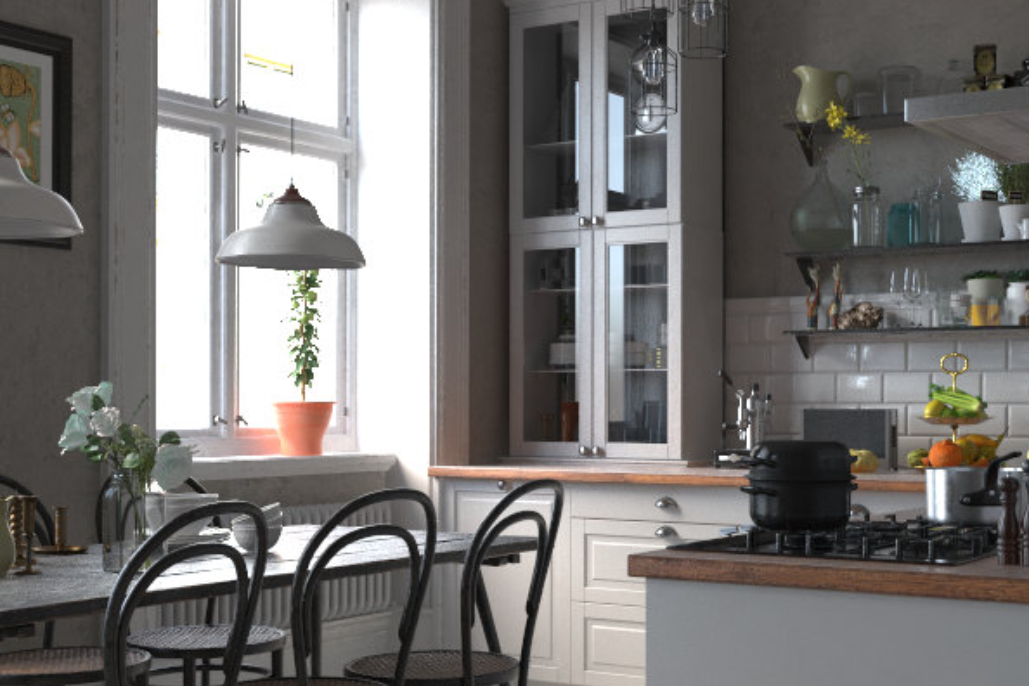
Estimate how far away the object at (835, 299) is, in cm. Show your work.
Edge pixels: (840, 261), (832, 329)
Actual span ≈ 26.0 cm
Span in pixels = √((840 − 832)² + (329 − 261)²) = 68 px
Focal length ≈ 1530 px
Distance from the camera = focal length × actual span / span in pixels = 1530 × 26.0 / 68 = 585.0 cm
